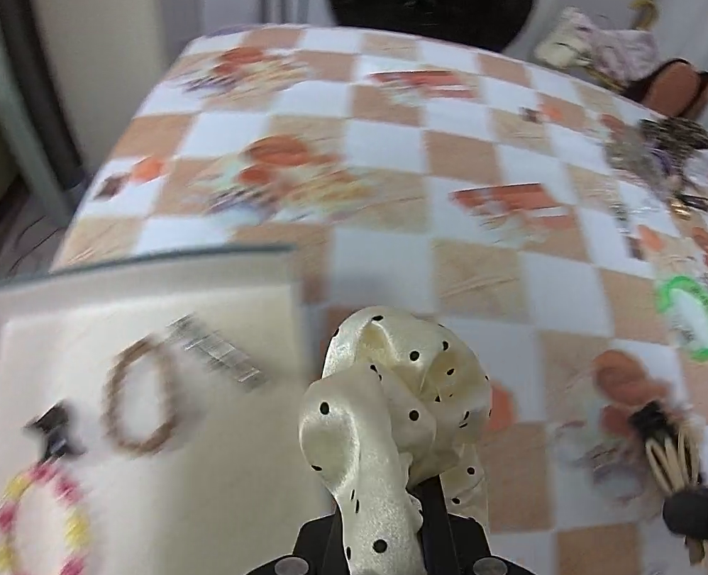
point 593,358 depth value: 25.8 cm.
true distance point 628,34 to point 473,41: 38.2 cm.
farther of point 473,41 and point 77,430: Point 473,41.
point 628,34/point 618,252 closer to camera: Point 618,252.
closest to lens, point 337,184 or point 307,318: Point 307,318.
